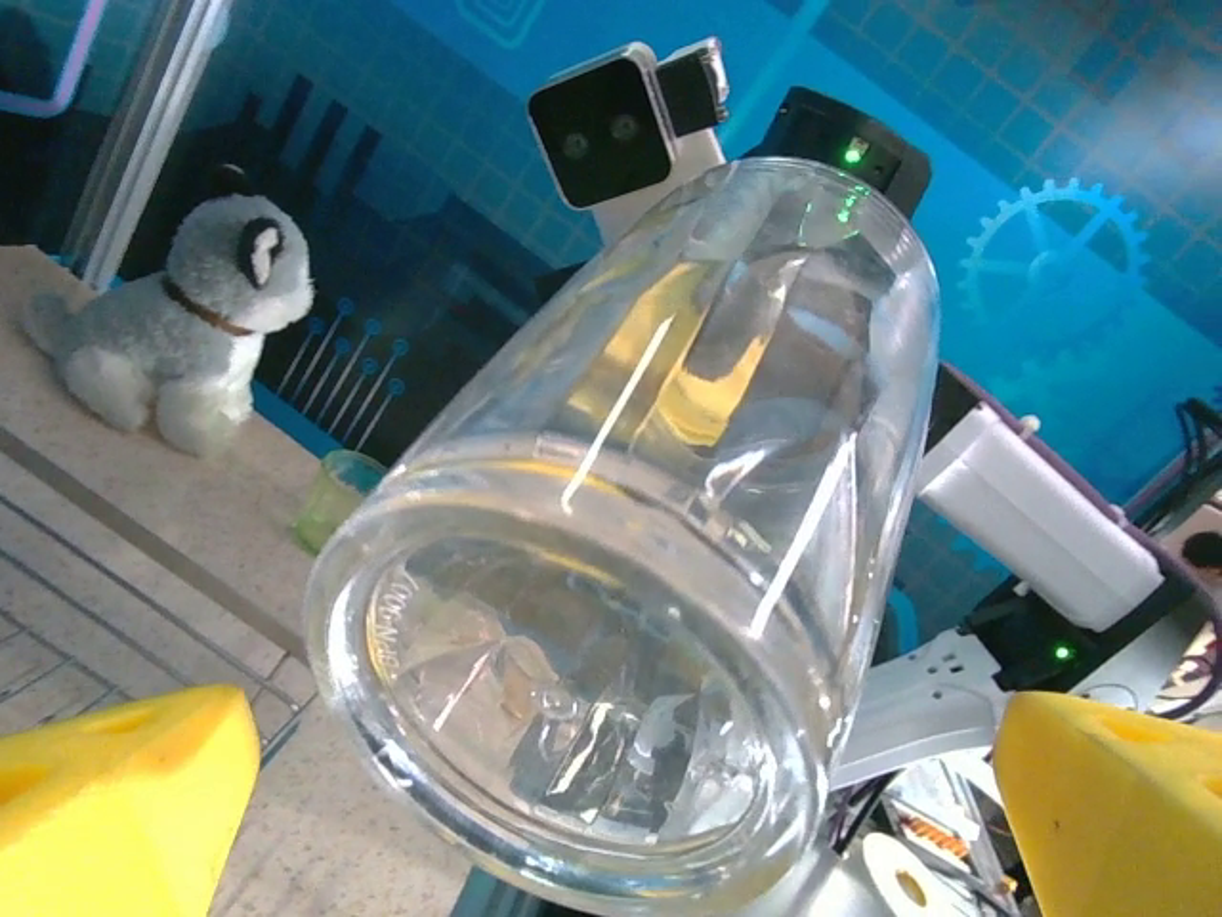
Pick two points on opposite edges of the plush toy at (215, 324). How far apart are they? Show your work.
Physical span ≈ 21.8 cm
Opposite edges: (78, 402), (309, 271)
Apparent span = √((309 − 78)² + (402 − 271)²) = 266 px
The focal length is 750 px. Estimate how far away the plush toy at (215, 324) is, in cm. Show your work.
Distance = focal length × physical span ÷ apparent span = 750 × 21.8 ÷ 266 = 61.5 cm
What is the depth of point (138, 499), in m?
0.578
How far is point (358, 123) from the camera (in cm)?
74.4
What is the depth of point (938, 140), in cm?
64.7
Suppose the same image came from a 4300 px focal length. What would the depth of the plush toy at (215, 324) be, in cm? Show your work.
Distance = focal length × physical span ÷ apparent span = 4300 × 21.8 ÷ 266 = 352.4 cm
